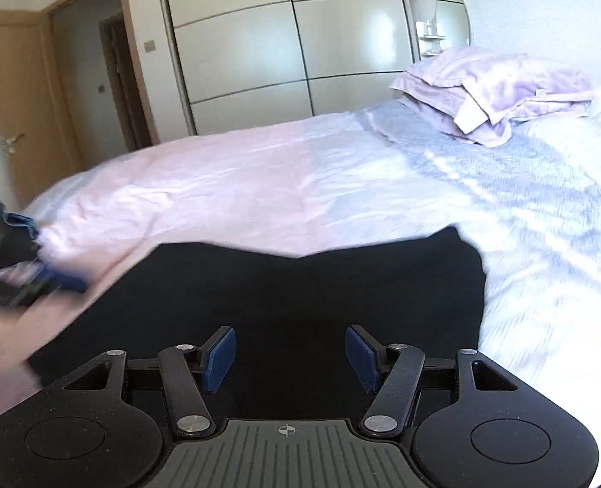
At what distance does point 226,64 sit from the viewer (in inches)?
69.30

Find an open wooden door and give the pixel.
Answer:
[18, 101]

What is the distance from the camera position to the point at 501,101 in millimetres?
587

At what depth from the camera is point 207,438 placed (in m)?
0.051

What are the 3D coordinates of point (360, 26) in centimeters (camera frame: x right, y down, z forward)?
(40.5, -140.6, 166.2)

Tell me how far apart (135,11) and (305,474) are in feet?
8.019

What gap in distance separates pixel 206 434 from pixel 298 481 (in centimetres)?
2.2

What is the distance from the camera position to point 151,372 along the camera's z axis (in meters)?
0.081

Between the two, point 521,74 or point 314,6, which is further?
point 314,6

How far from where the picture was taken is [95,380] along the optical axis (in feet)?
0.228

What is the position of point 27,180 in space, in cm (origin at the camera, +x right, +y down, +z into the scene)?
(-183.1, -46.2, 151.9)

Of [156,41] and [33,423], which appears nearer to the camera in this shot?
[33,423]

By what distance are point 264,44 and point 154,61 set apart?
0.738 metres

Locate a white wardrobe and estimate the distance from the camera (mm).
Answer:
(270,50), 1739 mm

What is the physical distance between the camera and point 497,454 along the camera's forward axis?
41 millimetres

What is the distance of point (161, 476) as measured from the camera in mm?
38

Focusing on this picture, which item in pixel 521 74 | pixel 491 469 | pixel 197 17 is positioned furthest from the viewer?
pixel 197 17

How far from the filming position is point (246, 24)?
163.4 cm

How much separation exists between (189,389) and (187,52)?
2191 mm
